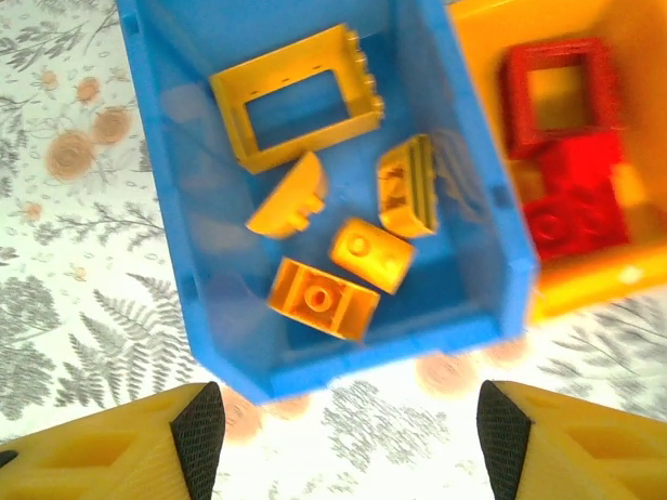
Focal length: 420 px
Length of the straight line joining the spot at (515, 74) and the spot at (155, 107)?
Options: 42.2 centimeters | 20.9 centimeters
20.9 centimeters
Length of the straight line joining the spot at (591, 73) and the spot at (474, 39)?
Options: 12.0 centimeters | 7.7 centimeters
7.7 centimeters
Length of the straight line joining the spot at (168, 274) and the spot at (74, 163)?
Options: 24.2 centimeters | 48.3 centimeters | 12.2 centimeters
12.2 centimeters
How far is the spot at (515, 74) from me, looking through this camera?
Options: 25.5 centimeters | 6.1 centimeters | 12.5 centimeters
25.5 centimeters
